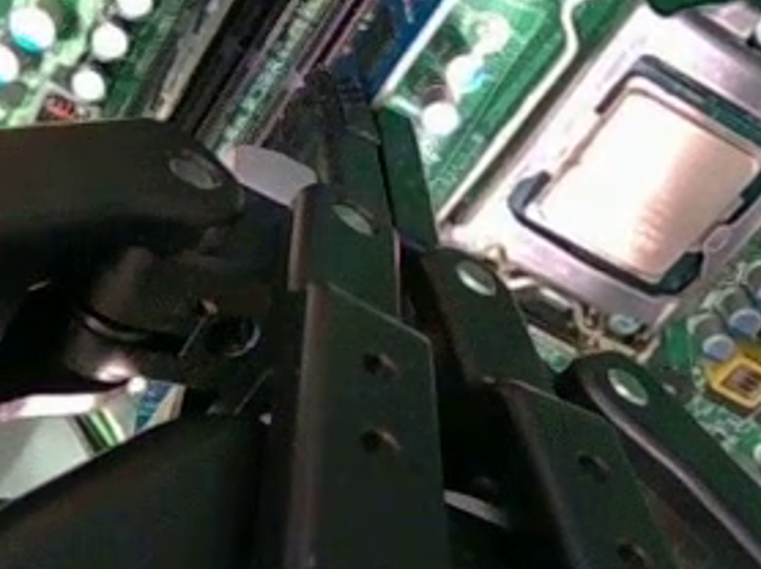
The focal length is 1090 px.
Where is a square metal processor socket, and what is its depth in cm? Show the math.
Position in the image: (658, 173)
Endpoints: (597, 256), (699, 111)
Apparent size = sqrt((699 - 597)**2 + (256 - 111)**2) = 177 px
True size ~ 3.2 cm
Depth = focal length * true size / apparent size = 1090 * 3.2 / 177 = 19.7 cm
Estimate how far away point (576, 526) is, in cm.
8.7
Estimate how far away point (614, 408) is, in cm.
11.8
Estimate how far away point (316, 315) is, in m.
0.099
